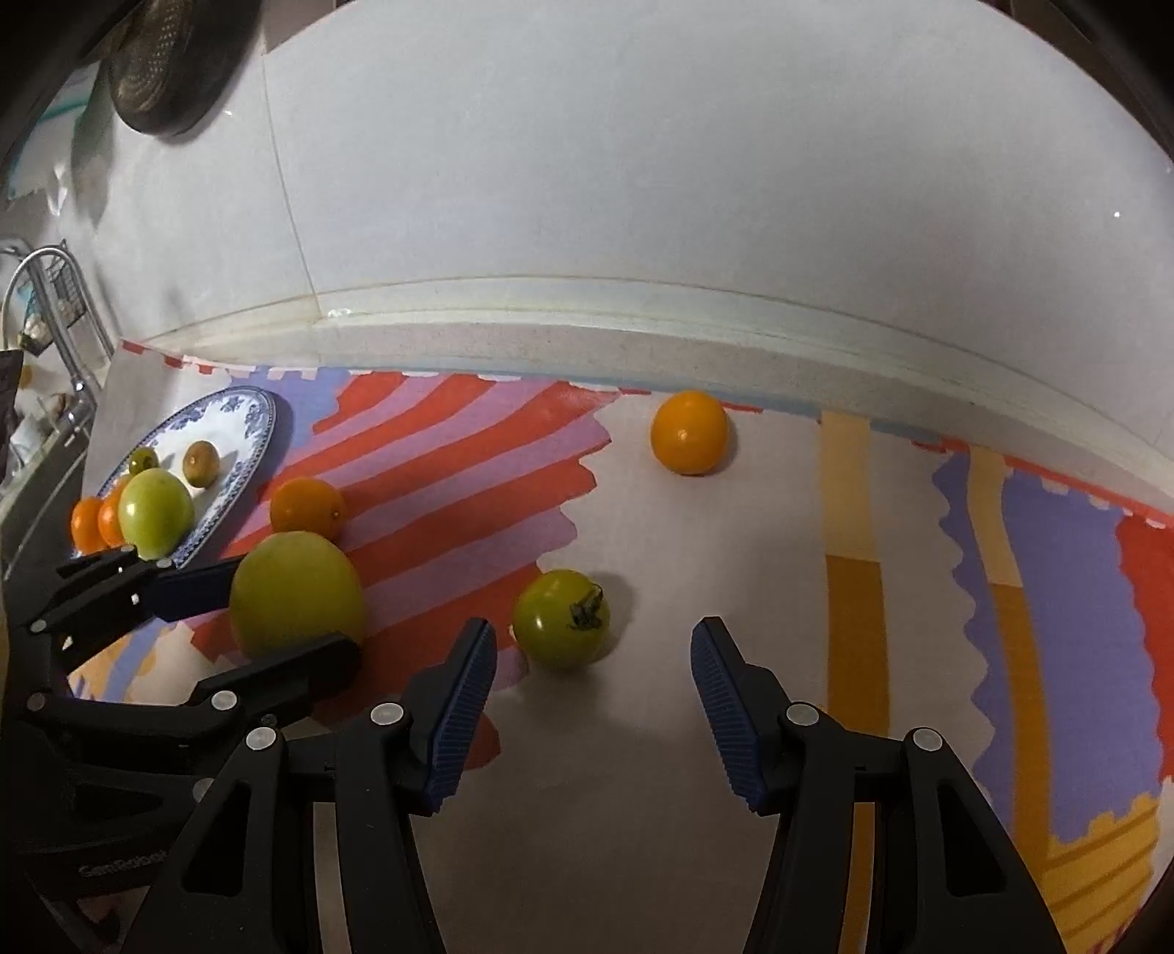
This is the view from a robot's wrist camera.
<question>Is the width of the big orange seen at (690,428) above 6 cm?
A: No
B: Yes</question>
<answer>A: No</answer>
<question>Of the blue-and-white plate seen at (234,419) and the big orange seen at (690,428), which is a longer way from the camera?
A: the blue-and-white plate
B: the big orange</question>
<answer>A: the blue-and-white plate</answer>
<question>How much jaw opening does the green tomato seen at (560,614) require?
A: 1.1 cm
B: 4.6 cm
C: 2.8 cm
D: 1.7 cm</question>
<answer>C: 2.8 cm</answer>
